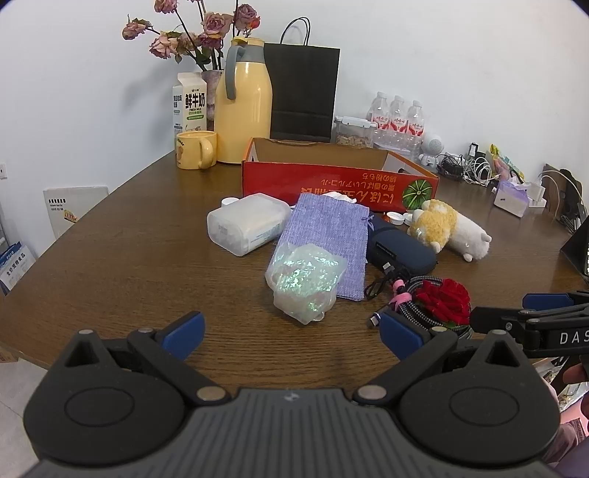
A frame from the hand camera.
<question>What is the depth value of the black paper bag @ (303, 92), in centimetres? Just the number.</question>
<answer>67</answer>
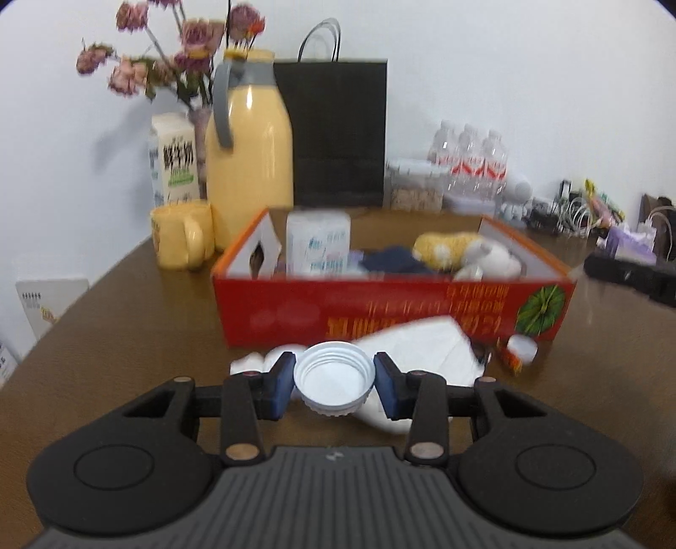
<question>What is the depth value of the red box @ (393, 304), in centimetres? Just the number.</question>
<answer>24</answer>
